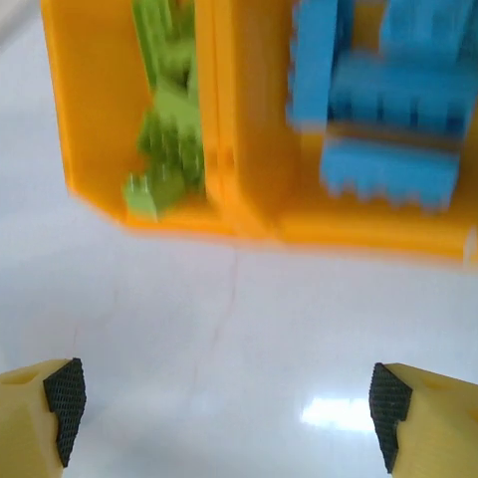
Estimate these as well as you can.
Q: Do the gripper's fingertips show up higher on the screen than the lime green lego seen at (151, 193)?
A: no
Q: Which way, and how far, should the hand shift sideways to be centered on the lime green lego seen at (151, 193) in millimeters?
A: left 48 millimetres
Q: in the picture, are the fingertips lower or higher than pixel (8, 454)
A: higher
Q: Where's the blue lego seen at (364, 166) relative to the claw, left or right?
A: right
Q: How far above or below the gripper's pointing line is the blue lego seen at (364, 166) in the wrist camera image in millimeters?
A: up 17 millimetres
